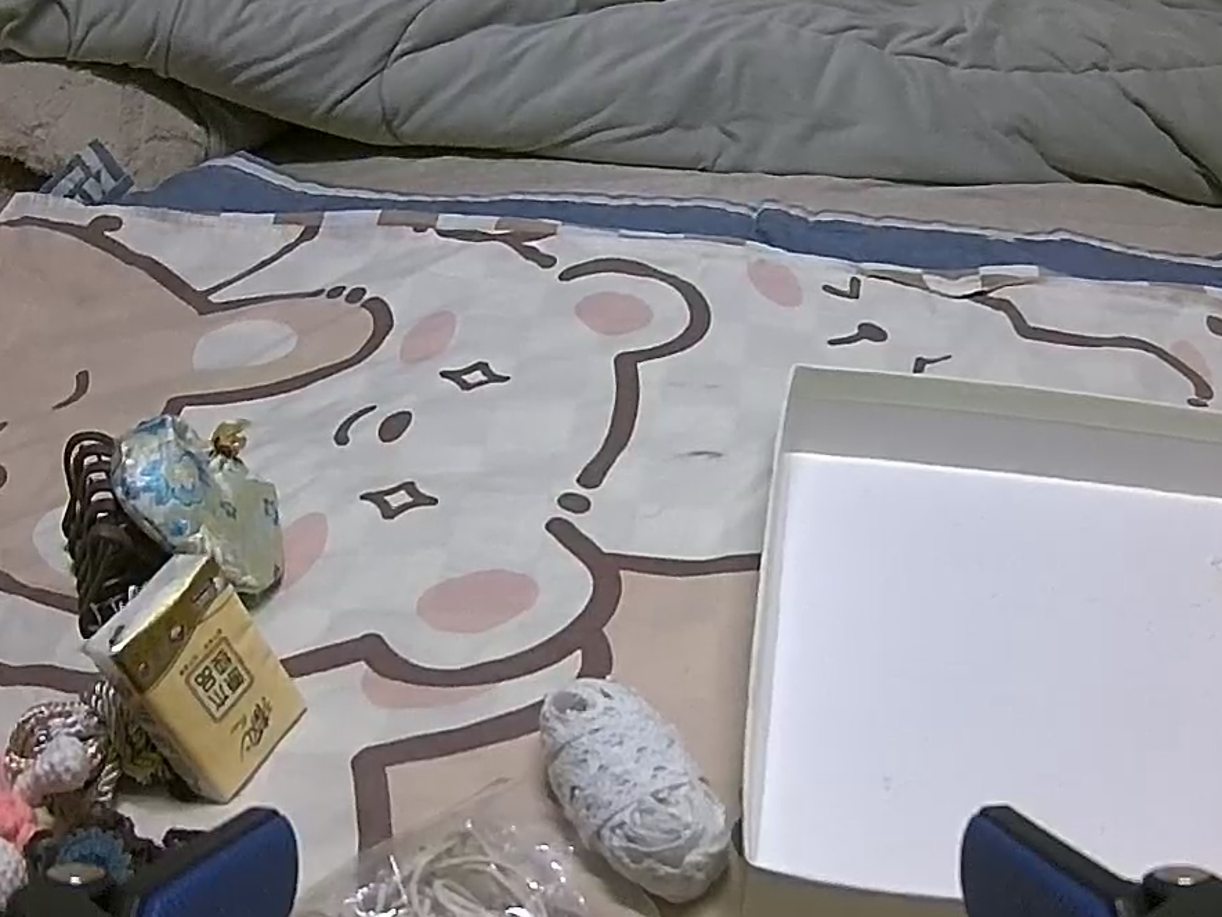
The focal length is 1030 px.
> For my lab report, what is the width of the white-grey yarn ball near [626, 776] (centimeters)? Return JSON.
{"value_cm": 4}
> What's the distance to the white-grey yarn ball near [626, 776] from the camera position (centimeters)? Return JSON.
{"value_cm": 32}
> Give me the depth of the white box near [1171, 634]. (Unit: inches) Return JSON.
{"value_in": 16}
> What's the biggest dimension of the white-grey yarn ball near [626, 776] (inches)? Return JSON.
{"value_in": 3}
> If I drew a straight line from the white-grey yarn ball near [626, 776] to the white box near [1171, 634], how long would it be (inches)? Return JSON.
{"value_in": 10}
